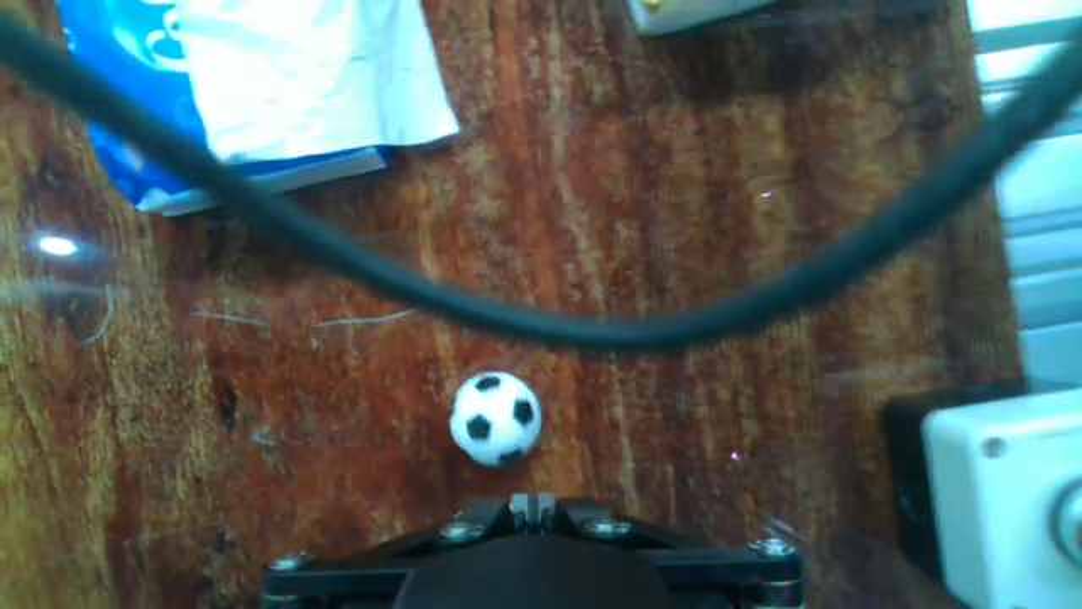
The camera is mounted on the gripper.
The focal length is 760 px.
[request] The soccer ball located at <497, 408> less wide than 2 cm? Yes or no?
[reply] no
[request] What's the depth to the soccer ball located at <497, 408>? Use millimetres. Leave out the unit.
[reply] 299
